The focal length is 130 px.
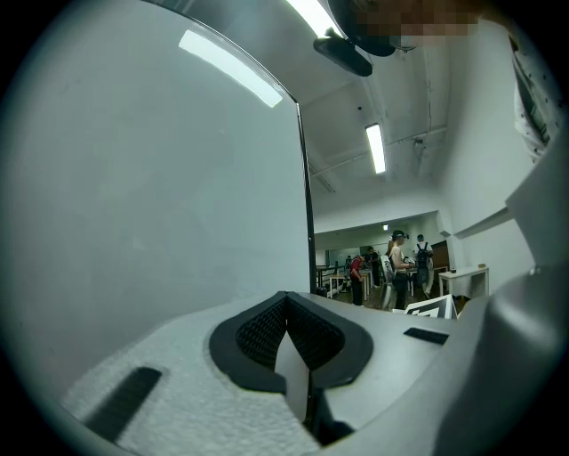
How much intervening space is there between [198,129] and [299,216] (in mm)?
187

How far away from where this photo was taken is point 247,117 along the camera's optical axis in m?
0.173

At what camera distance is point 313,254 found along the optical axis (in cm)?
23.7

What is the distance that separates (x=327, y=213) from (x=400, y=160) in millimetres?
2371

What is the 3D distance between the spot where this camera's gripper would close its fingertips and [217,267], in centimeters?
7.2

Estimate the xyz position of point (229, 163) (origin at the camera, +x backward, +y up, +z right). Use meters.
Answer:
(-0.141, 0.073, -0.063)

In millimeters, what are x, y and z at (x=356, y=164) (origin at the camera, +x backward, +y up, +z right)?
(-2784, 1457, 1685)

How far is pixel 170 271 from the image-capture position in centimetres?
8.4

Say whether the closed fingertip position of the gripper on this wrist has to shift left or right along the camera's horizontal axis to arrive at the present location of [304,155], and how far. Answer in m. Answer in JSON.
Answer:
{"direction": "right", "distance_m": 0.040}

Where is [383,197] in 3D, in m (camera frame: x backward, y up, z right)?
(-2.933, 0.737, 2.525)

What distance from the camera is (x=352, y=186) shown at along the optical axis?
3510 mm

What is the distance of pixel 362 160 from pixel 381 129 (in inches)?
40.10

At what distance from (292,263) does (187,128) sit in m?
0.212

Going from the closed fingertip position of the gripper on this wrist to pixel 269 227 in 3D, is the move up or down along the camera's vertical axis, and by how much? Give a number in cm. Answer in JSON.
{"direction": "up", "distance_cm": 5.2}

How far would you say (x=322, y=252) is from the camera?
5545 millimetres

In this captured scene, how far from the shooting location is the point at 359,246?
4911 millimetres

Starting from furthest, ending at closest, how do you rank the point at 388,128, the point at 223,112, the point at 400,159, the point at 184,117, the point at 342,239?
the point at 342,239 → the point at 400,159 → the point at 388,128 → the point at 223,112 → the point at 184,117

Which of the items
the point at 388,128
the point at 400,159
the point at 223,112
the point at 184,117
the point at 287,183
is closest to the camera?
the point at 184,117

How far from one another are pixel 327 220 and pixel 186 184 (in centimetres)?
406.8

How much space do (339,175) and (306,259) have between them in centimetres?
360.2

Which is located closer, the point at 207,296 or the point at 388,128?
the point at 207,296

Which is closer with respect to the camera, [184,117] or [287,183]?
[184,117]

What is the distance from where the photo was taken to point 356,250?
469.7 centimetres

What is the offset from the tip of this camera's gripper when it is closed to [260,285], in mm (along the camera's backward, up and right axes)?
(-37, -15, -35)

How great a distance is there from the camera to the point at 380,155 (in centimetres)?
172.6

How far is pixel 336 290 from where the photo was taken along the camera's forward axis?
4245 millimetres

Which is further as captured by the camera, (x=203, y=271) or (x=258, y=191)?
(x=258, y=191)
